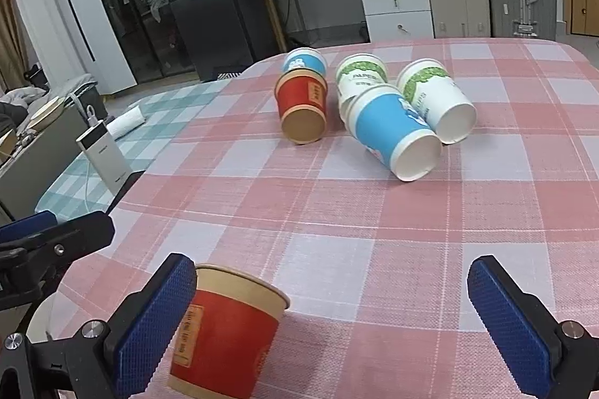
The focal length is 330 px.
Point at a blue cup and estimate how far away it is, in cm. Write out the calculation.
Pixel: (306, 57)
Opposite edges: (284, 59), (325, 64)
Size in pixels = √((325 - 284)² + (64 - 59)²) = 41 px
True size ≈ 6.4 cm
Depth = focal length · true size / size in pixels = 330 · 6.4 / 41 = 51.5 cm
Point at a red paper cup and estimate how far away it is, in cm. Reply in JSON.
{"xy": [225, 334], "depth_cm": 16.9}
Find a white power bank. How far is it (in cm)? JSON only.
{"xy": [96, 142], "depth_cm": 54.4}
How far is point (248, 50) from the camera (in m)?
1.903
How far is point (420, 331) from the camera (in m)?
0.199
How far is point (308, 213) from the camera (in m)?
0.315
